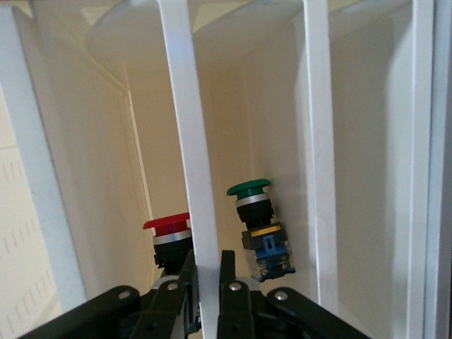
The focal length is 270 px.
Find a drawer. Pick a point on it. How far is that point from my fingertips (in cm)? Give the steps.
Where the fingertips would meet: pixel (211, 276), depth ≈ 16.4 cm
Drawer: pixel (190, 162), depth ≈ 12.6 cm
Forward = object depth - fingertip depth = 12.6 - 16.4 = -3.8 cm
Right of the fingertips ≈ -0.7 cm
Down from the fingertips ≈ -6.7 cm
Straight-line distance = sqrt(forward^2 + right^2 + down^2) = sqrt((-3.8)^2 + (-0.7)^2 + (-6.7)^2) = 7.7 cm
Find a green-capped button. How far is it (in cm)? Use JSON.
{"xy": [258, 227], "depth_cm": 21.9}
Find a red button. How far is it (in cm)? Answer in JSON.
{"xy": [169, 236], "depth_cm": 21.2}
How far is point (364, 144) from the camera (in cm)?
21.0
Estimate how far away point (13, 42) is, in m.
0.106
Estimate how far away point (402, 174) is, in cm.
18.0
